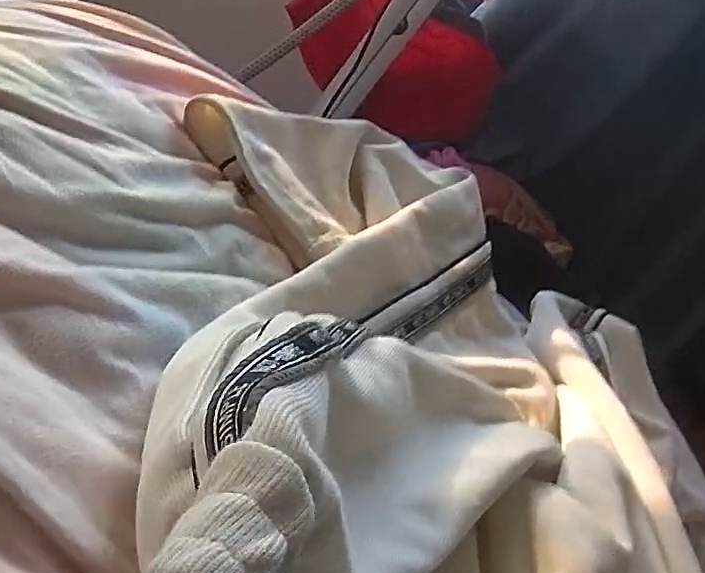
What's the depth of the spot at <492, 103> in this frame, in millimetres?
About 1655 mm
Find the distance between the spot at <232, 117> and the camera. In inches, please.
About 21.5 in
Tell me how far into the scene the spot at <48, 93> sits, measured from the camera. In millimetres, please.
About 441 mm
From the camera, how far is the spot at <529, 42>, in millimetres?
About 1617 mm
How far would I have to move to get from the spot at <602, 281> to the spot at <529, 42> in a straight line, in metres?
About 0.619 m
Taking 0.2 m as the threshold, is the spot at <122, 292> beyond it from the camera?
Yes
